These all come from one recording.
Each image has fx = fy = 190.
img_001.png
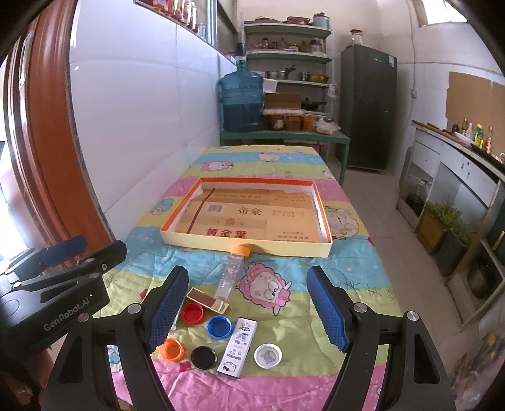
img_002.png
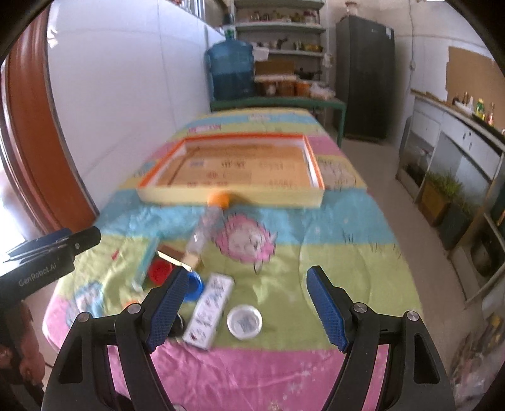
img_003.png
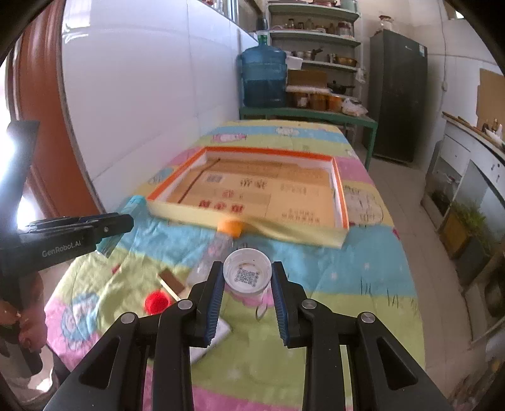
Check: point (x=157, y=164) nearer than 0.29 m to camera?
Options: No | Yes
No
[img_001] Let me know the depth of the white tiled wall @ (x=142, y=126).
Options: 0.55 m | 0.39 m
0.39 m
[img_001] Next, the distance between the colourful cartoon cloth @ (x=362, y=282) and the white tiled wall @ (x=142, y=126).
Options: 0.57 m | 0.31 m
0.57 m
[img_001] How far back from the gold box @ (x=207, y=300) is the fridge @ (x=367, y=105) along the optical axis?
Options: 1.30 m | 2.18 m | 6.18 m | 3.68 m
1.30 m
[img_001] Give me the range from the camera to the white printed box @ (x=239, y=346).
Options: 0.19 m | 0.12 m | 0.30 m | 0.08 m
0.19 m
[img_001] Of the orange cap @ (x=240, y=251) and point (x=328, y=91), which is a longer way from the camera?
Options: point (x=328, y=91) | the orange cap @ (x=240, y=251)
point (x=328, y=91)
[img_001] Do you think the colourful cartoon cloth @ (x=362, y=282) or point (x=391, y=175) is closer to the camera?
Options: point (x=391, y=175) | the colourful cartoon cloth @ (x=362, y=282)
the colourful cartoon cloth @ (x=362, y=282)
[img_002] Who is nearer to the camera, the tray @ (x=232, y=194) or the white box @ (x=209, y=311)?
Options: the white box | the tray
the white box
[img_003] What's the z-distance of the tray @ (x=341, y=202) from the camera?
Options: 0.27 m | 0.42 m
0.27 m
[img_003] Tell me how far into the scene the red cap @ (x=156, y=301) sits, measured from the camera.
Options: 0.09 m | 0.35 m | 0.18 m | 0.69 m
0.18 m
